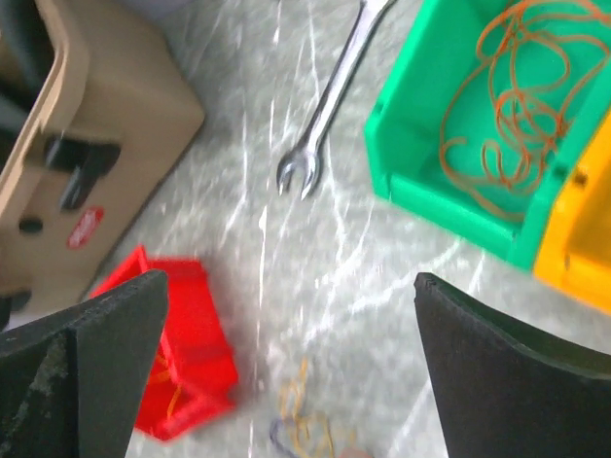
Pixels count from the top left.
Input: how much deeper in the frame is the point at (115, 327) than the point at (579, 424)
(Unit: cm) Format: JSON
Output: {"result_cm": 4.8}
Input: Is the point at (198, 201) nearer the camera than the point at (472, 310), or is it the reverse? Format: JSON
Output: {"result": "point at (472, 310)"}
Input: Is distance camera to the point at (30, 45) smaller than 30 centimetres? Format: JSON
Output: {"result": false}
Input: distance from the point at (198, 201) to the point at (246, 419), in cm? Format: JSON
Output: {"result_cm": 24.5}
